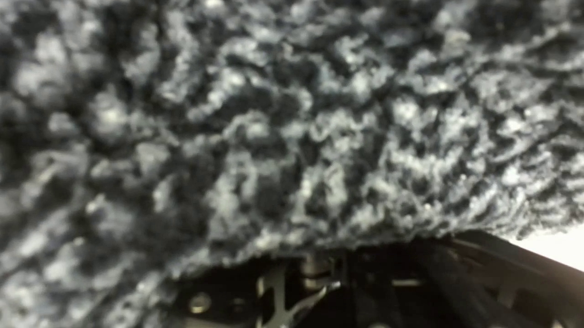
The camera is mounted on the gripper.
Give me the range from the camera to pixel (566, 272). Looks like 9.8 centimeters.
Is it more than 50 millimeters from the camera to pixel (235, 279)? yes
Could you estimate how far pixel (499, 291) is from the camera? 10.6 centimeters or so.
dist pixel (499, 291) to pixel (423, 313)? It comes to 3.8 centimeters.
